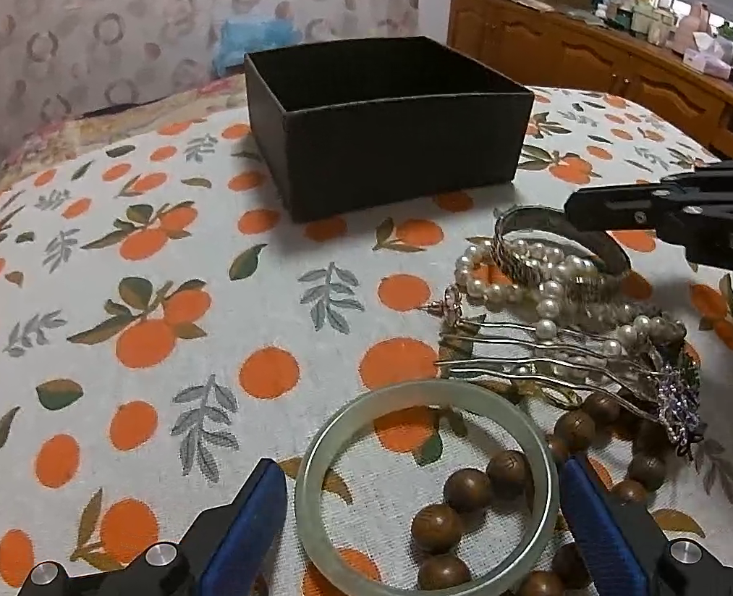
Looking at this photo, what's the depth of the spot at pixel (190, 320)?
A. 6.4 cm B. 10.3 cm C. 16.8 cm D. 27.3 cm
C. 16.8 cm
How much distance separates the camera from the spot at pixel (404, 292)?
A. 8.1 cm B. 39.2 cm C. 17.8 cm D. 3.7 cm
C. 17.8 cm
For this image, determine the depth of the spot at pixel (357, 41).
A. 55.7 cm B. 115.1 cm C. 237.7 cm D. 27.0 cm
D. 27.0 cm
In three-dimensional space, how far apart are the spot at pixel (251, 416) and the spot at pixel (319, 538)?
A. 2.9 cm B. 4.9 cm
B. 4.9 cm
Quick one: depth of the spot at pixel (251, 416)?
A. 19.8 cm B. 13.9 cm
B. 13.9 cm
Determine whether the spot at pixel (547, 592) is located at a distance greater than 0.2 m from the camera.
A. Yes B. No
B. No
